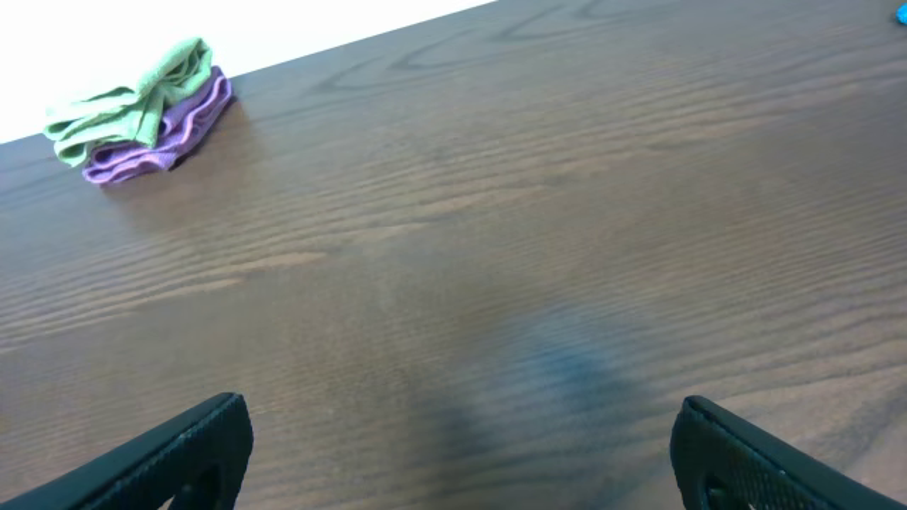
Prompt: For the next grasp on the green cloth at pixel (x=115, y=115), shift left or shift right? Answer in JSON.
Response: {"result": "left"}

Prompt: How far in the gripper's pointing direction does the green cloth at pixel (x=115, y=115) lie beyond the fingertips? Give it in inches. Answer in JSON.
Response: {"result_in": 12.8}

